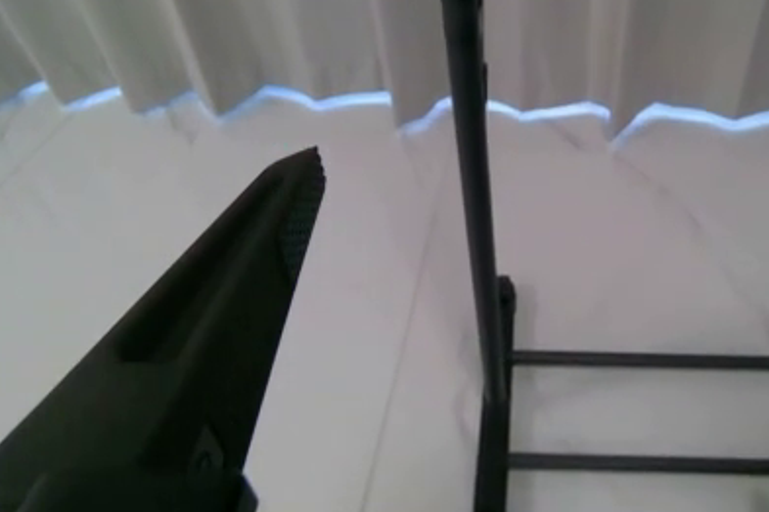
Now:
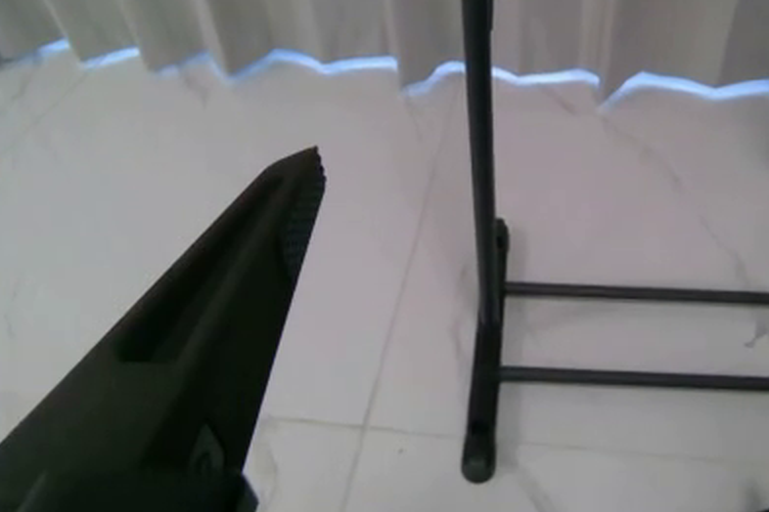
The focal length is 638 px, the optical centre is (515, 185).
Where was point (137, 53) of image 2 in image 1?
[120, 94]
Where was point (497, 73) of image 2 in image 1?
[498, 106]
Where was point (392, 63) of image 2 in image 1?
[387, 98]
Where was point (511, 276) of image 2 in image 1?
[519, 343]
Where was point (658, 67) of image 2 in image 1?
[673, 97]
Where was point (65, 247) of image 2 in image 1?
[38, 315]
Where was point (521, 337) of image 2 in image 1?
[531, 414]
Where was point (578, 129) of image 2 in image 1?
[588, 168]
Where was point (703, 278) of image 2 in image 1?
[729, 339]
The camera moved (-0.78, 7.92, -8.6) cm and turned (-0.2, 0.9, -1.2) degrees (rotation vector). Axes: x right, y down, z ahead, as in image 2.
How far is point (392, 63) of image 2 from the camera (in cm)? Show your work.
In image 1: (387, 98)
Lens distortion: small
With the camera's turn undone = (387, 98) rotated by (0.2, -0.9, 1.2) degrees = (378, 93)
Shift in y = 93 - 63 = 30 px
Pixels from centre = 93 - 185 = -92 px
Depth = (focal length · move down - pixels from centre · move ahead) / shift = (638 · 7.92 - (-92) · (-8.6)) / 30 = (5052.96 - 791.2) / 30 = 4261.76 / 30 = 142.1 cm
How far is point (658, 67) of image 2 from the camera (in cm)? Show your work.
In image 1: (673, 97)
Lens distortion: small
With the camera's turn undone = (673, 97) rotated by (0.2, -0.9, 1.2) degrees = (664, 98)
Shift in y = 98 - 67 = 31 px
Pixels from centre = 98 - 185 = -87 px
Depth = (focal length · move down - pixels from centre · move ahead) / shift = (638 · 7.92 - (-87) · (-8.6)) / 31 = (5052.96 - 748.2) / 31 = 4304.76 / 31 = 138.9 cm
